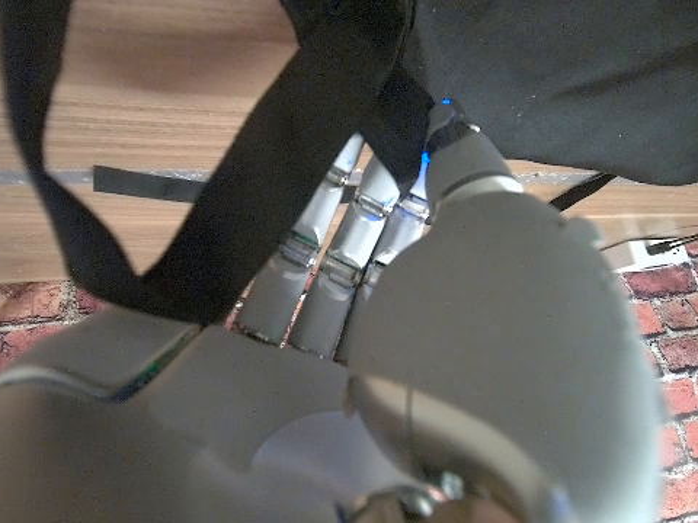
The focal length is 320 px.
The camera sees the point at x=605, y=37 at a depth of 19.6 centimeters.
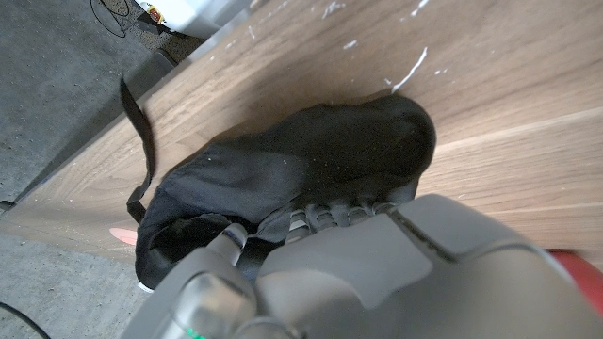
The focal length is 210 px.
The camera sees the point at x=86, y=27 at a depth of 86.4 centimeters.
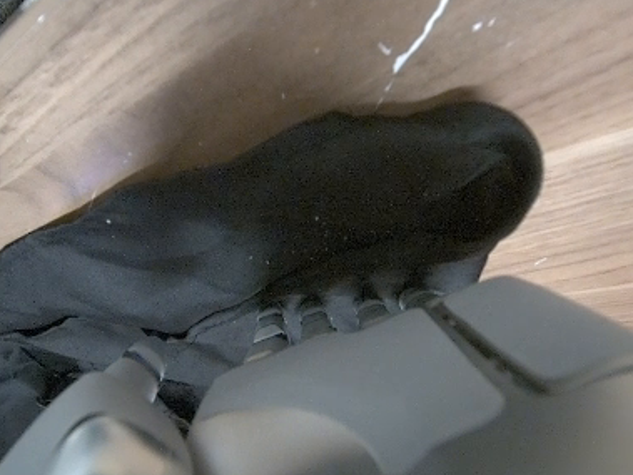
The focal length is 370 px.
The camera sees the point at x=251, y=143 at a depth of 10.2 centimeters.
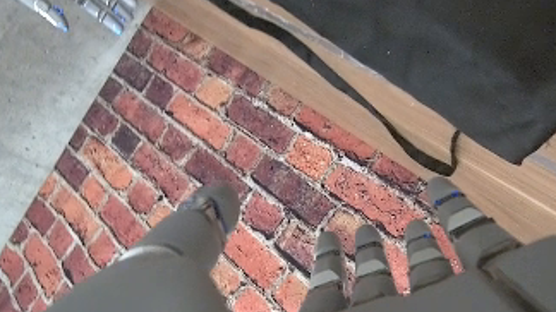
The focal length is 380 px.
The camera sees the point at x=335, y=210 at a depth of 67.4 centimeters.
